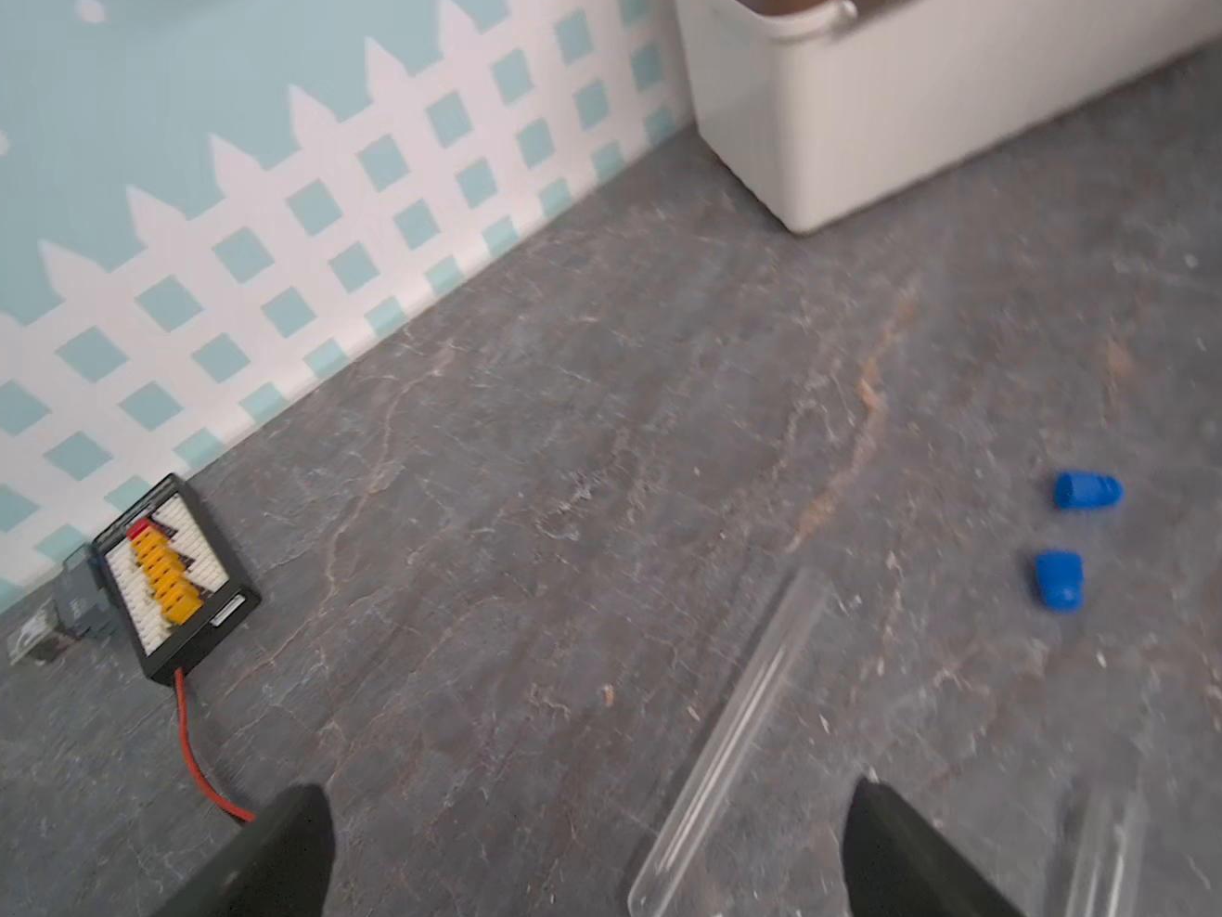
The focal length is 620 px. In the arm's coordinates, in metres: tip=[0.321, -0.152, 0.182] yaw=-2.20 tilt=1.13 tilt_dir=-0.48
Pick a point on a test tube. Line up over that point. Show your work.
Test tube: pixel (704, 795)
Spot straight below the gripper: (730, 905)
Gap right in the picture ≈ -0.005 m
Gap up in the picture ≈ 0.036 m
Picture right, in the arm's axes = (cos(yaw), sin(yaw)) = (cos(-2.20), sin(-2.20)) = (-0.589, -0.808)
Picture up, in the arm's axes = (-sin(yaw), cos(yaw)) = (0.808, -0.589)
Move = gap right × picture right + gap up × picture up = -0.005 × (-0.589, -0.808) + 0.036 × (0.808, -0.589) = (0.032, -0.017) m
New position = tip + move = (0.321, -0.152) + (0.032, -0.017) = (0.353, -0.169) m
Length of the move = √(0.032² + (-0.017)²) = 0.036 m
Lined up before moving (within 0.02 m)? 0.036 ≥ 0.02, so no
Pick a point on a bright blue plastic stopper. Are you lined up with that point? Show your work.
Bright blue plastic stopper: pixel (1082, 490)
Spot straight below the gripper: (730, 905)
Gap right in the picture ≈ 0.168 m
Gap up in the picture ≈ 0.135 m
Picture right, in the arm's axes = (cos(yaw), sin(yaw)) = (cos(-2.20), sin(-2.20)) = (-0.589, -0.808)
Picture up, in the arm's axes = (-sin(yaw), cos(yaw)) = (0.808, -0.589)
Move = gap right × picture right + gap up × picture up = 0.168 × (-0.589, -0.808) + 0.135 × (0.808, -0.589) = (0.010, -0.215) m
New position = tip + move = (0.321, -0.152) + (0.010, -0.215) = (0.331, -0.367) m
Length of the move = √(0.010² + (-0.215)²) = 0.215 m
Lined up (within 0.02 m)? 0.215 ≥ 0.02, so no
